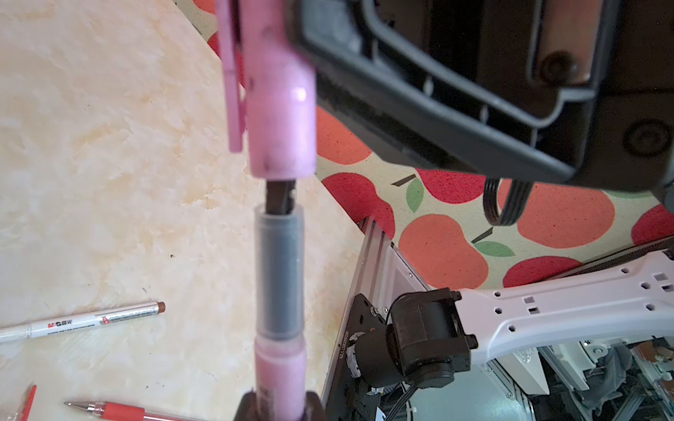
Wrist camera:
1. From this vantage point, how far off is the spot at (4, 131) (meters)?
0.248 m
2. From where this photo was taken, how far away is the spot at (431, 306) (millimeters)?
401 mm
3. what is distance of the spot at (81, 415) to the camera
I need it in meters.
0.212 m
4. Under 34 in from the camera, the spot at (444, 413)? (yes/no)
Yes
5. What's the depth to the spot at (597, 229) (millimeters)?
658 mm
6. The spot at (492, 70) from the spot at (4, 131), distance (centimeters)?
35.7 cm
